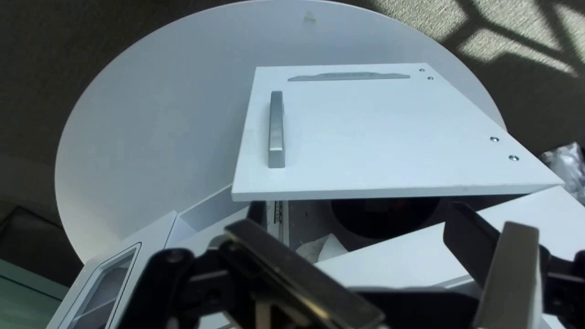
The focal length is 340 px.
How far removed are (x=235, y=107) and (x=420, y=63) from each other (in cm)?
30.5

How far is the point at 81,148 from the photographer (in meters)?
0.63

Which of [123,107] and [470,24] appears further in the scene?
[470,24]

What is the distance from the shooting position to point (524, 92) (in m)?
1.39

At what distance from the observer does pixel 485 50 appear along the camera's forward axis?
1287mm

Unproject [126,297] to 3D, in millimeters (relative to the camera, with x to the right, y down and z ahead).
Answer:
(-255, 200, 512)

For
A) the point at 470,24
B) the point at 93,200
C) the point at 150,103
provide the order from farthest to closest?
the point at 470,24, the point at 93,200, the point at 150,103

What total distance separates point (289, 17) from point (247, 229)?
47.0 centimetres

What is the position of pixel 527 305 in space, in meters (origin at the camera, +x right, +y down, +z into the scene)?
(0.055, 0.033, 0.080)

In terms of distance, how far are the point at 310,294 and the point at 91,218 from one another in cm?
78.4

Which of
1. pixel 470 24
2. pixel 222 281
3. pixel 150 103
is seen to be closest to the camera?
pixel 222 281

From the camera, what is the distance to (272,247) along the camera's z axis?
103mm

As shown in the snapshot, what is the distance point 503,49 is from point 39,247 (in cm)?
235.9

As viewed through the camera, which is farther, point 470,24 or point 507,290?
point 470,24

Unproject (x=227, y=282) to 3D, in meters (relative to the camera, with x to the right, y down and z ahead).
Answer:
(-0.021, 0.037, 0.107)

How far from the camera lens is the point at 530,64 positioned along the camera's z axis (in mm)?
1321

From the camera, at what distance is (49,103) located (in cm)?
134.6

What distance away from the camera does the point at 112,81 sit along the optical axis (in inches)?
21.86

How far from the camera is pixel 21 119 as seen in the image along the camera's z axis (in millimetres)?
1385

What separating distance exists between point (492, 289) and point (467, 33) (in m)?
1.41

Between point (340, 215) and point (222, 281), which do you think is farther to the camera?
point (340, 215)

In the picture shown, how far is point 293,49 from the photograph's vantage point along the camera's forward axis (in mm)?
535

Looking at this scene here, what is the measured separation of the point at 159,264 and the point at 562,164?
76.88 inches
